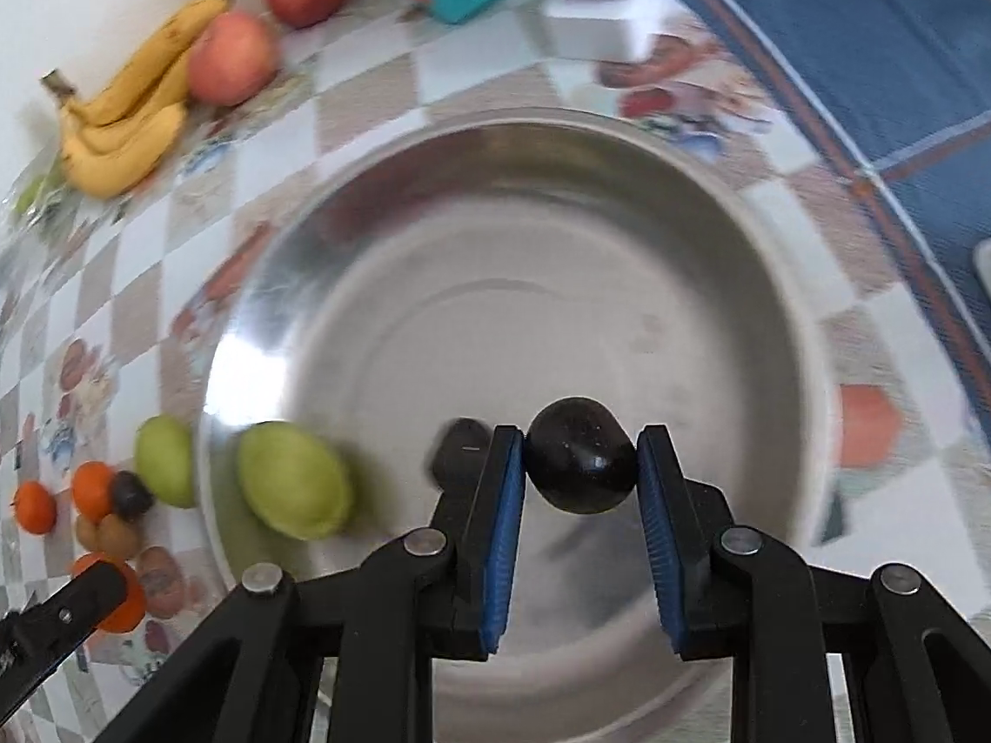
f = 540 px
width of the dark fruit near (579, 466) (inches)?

0.9 in

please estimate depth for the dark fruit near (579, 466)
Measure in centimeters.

11.0 cm

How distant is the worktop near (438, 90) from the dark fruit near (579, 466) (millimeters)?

224 mm

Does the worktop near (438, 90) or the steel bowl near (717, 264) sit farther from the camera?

the worktop

